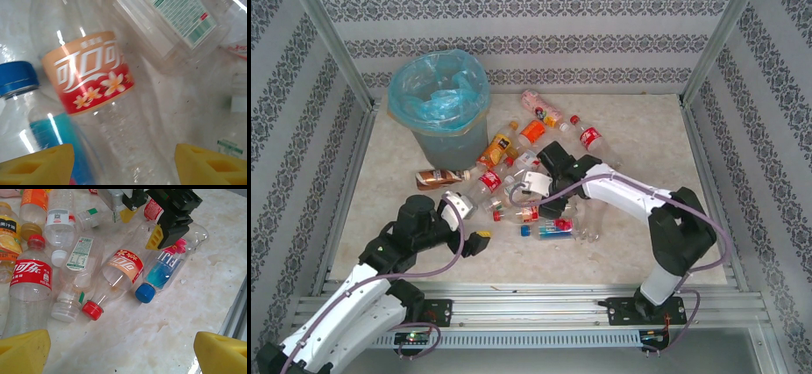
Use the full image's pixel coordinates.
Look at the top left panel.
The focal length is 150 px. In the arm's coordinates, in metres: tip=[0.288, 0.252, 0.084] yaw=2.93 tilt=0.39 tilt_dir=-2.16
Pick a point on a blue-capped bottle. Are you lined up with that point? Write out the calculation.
Blue-capped bottle: pixel (15, 79)
Where the gripper would land: (113, 120)
Gap right in the image ≈ -0.074 m
Gap up in the image ≈ 0.045 m
Image right, in the arm's axes = (cos(yaw), sin(yaw)) = (cos(2.93), sin(2.93)) = (-0.978, 0.210)
Image up, in the arm's axes = (-sin(yaw), cos(yaw)) = (-0.210, -0.978)
Move = gap right × image right + gap up × image up = -0.074 × (-0.978, 0.210) + 0.045 × (-0.210, -0.978) = (0.063, -0.060) m
Target = tip + move = (0.288, 0.252) + (0.063, -0.060) = (0.351, 0.192) m
Length of the move = √(0.063² + (-0.060)²) = 0.087 m
Lined up (within 0.02 m)? 0.087 ≥ 0.02, so no
